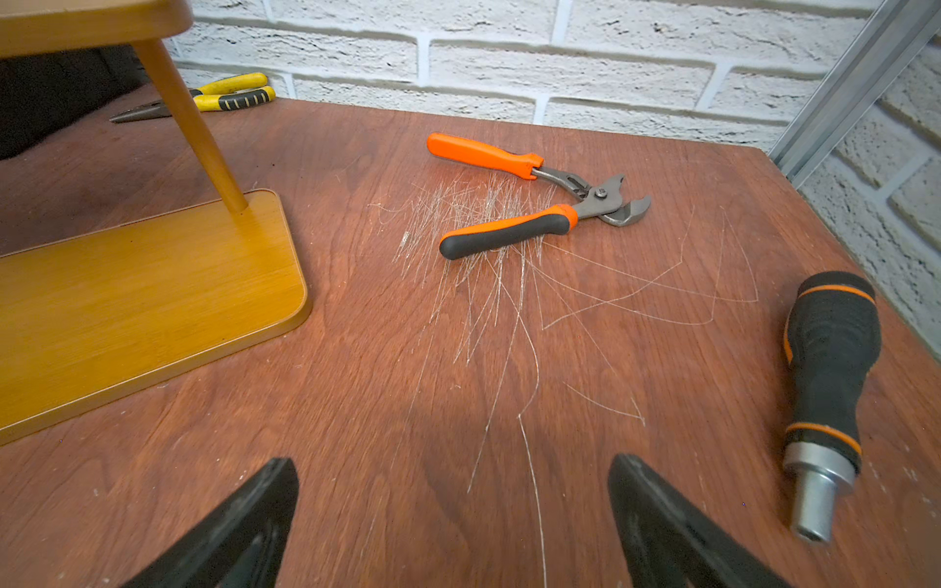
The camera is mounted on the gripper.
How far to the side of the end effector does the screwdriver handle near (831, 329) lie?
Right by 21 centimetres
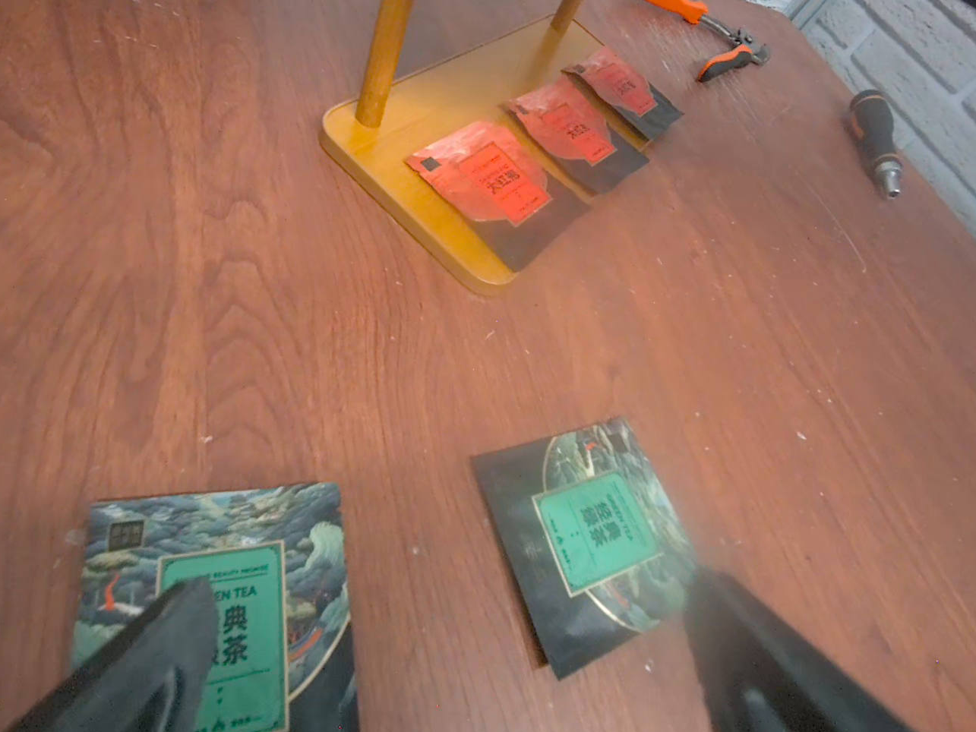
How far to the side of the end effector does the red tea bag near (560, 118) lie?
Right by 7 centimetres
